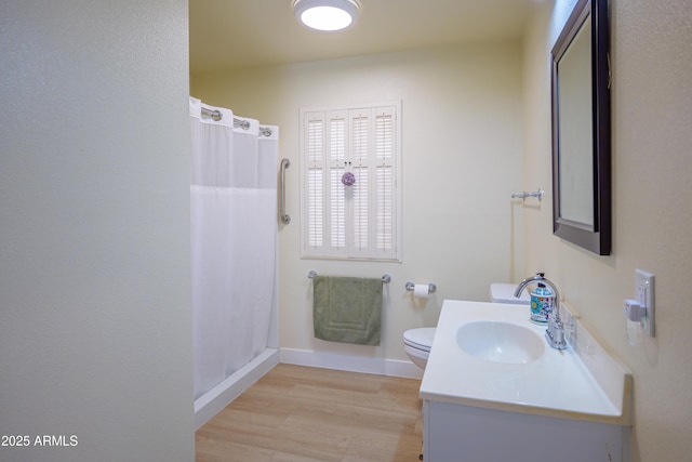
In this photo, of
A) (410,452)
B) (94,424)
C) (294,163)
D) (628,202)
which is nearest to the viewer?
(628,202)

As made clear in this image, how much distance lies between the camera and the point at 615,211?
959 mm

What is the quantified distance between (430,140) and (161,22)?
1.93 m

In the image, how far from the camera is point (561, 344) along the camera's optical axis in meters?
1.28

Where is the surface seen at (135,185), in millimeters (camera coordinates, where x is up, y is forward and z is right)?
(142, 1230, -656)

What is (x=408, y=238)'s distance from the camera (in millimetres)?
2887

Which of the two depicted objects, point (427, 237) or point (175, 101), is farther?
point (427, 237)

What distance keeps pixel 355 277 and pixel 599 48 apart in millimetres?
2217

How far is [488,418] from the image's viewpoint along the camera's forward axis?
37.1 inches

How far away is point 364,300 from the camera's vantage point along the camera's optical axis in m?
2.93

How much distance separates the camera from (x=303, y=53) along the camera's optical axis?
290cm

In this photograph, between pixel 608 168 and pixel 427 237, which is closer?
pixel 608 168

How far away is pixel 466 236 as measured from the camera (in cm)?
278

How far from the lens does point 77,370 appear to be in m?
1.06

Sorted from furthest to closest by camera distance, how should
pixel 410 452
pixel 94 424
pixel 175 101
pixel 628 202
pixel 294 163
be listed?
pixel 294 163 > pixel 410 452 > pixel 175 101 > pixel 94 424 > pixel 628 202

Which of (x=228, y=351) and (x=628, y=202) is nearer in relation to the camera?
(x=628, y=202)

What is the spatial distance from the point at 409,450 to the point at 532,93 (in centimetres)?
206

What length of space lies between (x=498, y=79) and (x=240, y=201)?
195 centimetres

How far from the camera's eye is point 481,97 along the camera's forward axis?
2.73 metres

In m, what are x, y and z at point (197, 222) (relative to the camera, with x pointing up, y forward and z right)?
(0.05, 2.32, -0.88)

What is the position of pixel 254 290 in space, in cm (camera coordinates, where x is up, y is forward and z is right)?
(-43, 285, -66)

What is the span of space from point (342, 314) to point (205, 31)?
84.5 inches

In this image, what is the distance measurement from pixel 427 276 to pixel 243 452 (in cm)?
161
